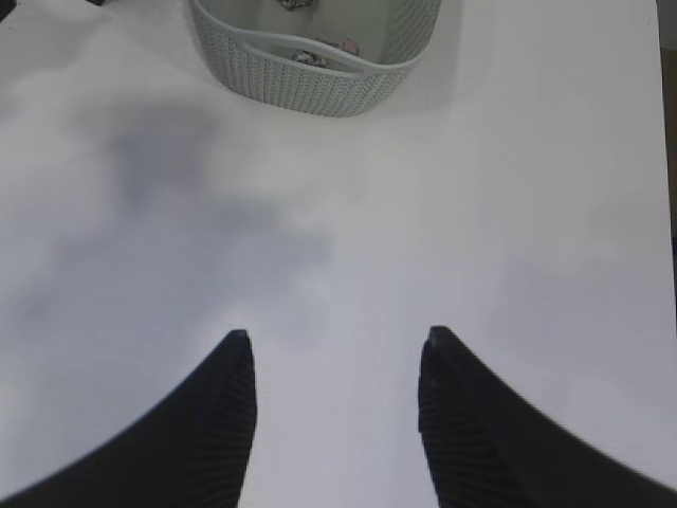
Which object lies further away from the lens, point (96, 411) or point (560, 225)?
A. point (560, 225)
B. point (96, 411)
-> A
What's the range from the camera to point (600, 412)?
A. 0.61 m
B. 0.36 m
-> B
Estimate the real-world distance between point (193, 394) and point (560, 225).
A. 0.37 m
B. 0.79 m
-> A
Is point (613, 224) more distant from the camera than 0.7 m?
A. No
B. Yes
-> A
Of point (251, 199) and point (193, 394), which one is farther from the camera?
A. point (193, 394)
B. point (251, 199)
-> B
Is point (347, 174) out past 0.64 m from the camera?
A. Yes
B. No
-> B
Find the distance between point (96, 411) and point (347, 174).
A. 0.22 m
B. 0.11 m
-> A
